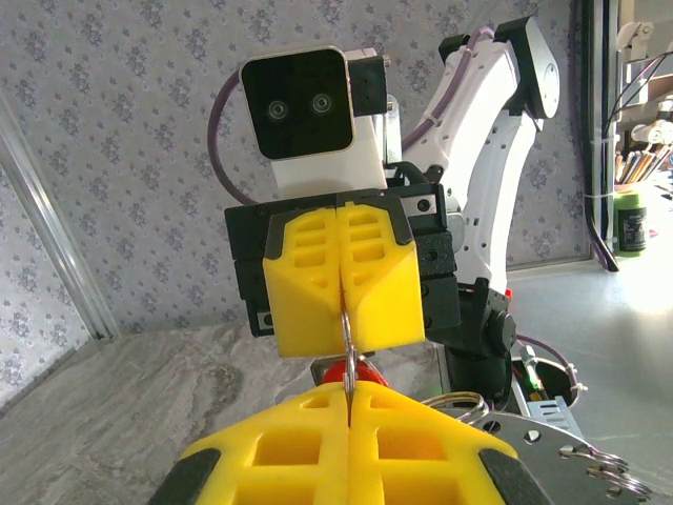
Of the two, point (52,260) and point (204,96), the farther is point (52,260).
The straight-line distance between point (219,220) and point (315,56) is 68.8 centimetres.
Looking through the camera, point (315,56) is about 15.9 centimetres away.
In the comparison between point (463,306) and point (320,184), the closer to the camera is point (320,184).
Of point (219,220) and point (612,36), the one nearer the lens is point (612,36).
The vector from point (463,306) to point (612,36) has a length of 46.8 centimetres.
